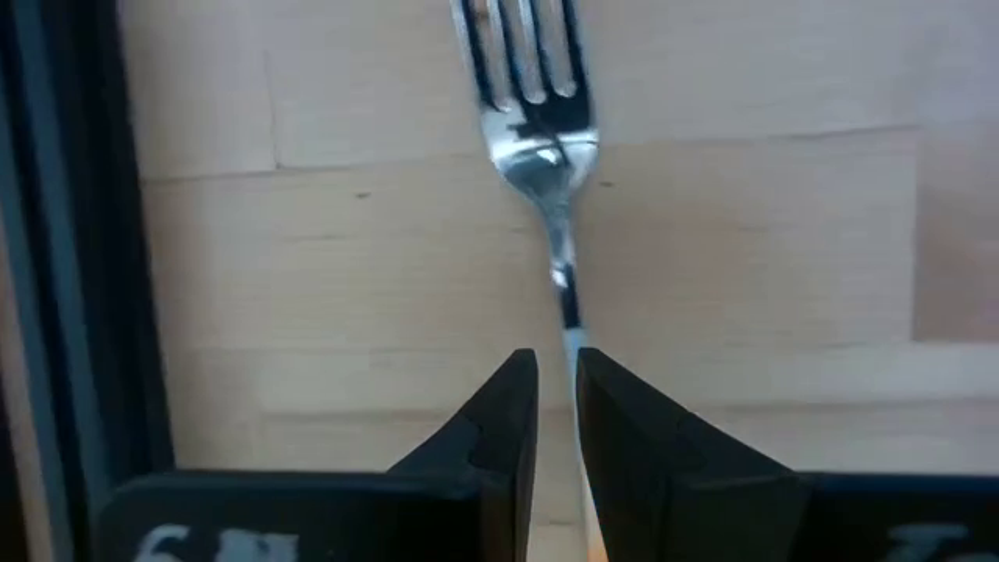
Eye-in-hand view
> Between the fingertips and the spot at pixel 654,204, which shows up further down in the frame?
The fingertips are further down in the frame.
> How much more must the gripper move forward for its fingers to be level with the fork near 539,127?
2.4 cm along the approach axis.
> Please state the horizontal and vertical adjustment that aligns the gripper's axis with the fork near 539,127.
Move 0.2 cm left and 5.0 cm up.
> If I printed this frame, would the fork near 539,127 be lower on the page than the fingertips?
No.
